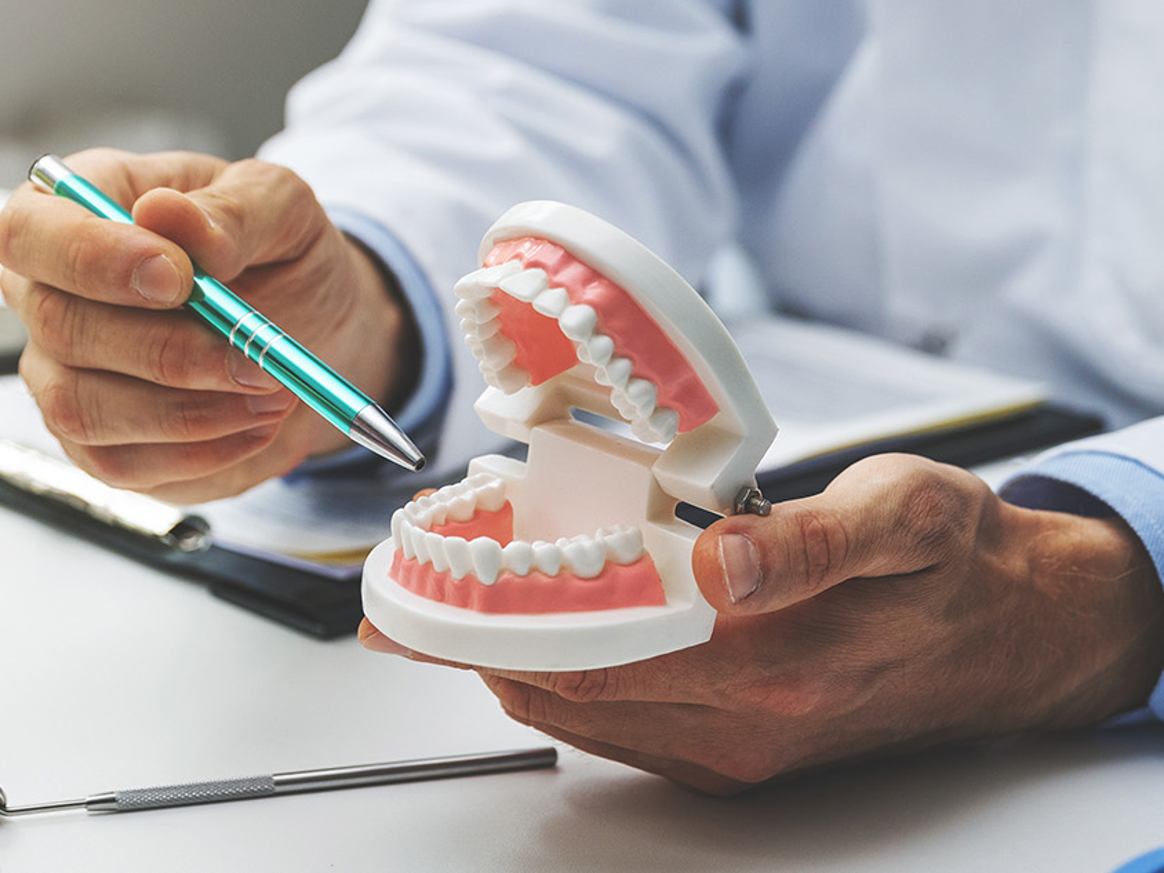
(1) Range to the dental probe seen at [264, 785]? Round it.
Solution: 60 cm.
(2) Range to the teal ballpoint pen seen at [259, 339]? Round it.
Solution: 64 cm.
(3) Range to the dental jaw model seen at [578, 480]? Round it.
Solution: 56 cm.
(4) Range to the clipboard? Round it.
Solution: 74 cm.
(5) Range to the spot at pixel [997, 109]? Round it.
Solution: 94 cm.
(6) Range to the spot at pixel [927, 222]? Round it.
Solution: 97 cm.
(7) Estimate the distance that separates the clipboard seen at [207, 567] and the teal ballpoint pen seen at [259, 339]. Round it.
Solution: 12 cm.
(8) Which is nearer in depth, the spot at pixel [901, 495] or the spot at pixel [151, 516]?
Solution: The spot at pixel [901, 495].
